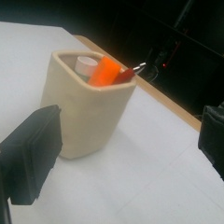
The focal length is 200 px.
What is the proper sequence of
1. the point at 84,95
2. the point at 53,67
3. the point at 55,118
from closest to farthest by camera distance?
the point at 55,118, the point at 84,95, the point at 53,67

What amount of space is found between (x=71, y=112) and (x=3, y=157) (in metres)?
0.141

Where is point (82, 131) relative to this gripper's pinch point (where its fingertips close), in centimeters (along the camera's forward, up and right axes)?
(10.5, -1.5, -4.2)

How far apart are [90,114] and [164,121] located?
240mm

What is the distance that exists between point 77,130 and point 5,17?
1.002 m

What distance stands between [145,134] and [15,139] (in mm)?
297

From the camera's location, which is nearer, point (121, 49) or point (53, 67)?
point (53, 67)

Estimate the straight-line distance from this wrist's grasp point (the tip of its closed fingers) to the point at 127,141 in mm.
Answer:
210

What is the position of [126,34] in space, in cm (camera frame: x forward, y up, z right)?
(146.2, 55.6, 10.5)

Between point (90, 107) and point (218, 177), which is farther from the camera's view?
point (218, 177)

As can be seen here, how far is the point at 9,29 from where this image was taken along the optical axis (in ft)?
1.597

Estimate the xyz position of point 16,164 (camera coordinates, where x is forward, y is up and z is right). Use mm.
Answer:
(65, -17, -30)

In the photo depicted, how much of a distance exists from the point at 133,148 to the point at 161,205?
93 millimetres

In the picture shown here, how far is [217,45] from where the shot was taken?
165.0 cm

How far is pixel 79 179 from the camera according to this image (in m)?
0.233

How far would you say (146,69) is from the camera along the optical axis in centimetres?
194.1

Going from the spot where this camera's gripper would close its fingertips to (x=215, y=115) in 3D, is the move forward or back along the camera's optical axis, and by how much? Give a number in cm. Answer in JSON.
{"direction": "back", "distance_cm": 2.6}

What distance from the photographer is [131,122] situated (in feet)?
1.189

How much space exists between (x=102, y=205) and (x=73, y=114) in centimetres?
10.3

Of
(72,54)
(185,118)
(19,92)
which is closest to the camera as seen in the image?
(72,54)

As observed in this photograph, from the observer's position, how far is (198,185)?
0.297m

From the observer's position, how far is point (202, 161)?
349 millimetres

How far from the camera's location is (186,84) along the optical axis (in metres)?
1.753

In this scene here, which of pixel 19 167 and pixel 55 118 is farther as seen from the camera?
pixel 55 118

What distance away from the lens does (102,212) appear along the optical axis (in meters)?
0.211

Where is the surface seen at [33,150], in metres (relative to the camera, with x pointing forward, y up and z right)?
(0.069, -0.013, -0.027)

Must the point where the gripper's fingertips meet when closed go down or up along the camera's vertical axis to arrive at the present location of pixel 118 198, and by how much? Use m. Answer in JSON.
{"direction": "down", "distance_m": 0.092}
